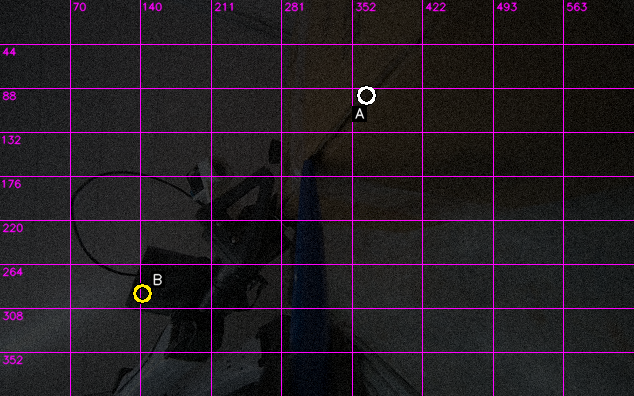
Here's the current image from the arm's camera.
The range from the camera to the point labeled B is 10 in.
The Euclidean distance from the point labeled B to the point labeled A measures 11 in.
